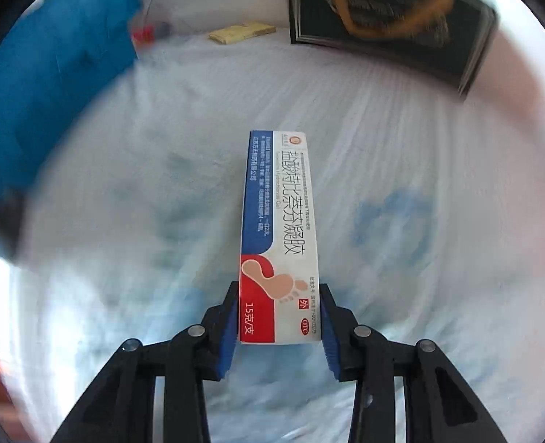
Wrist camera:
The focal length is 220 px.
| depth of point (130, 126) (cm) | 24 |
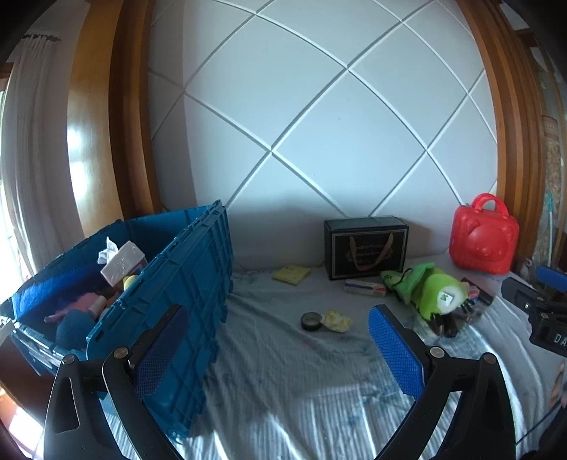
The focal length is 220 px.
| depth of point (236, 90) (cm) | 61 |
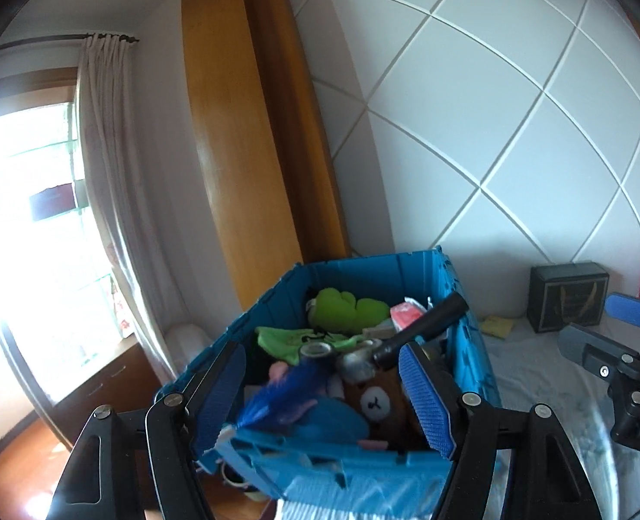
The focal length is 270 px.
| depth of point (220, 251) (cm) | 116 |
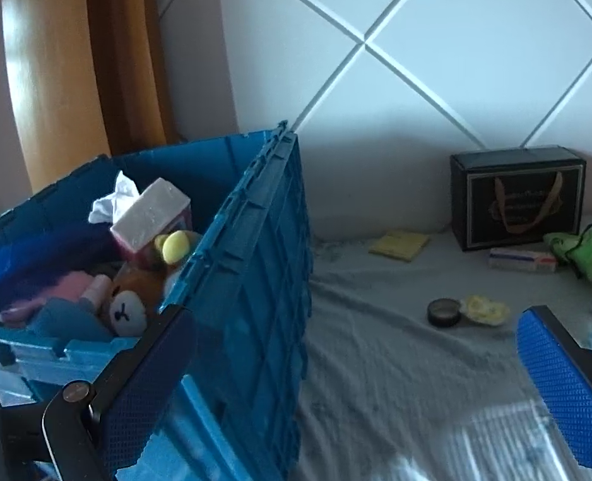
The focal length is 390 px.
| depth of point (62, 235) (cm) | 40 |
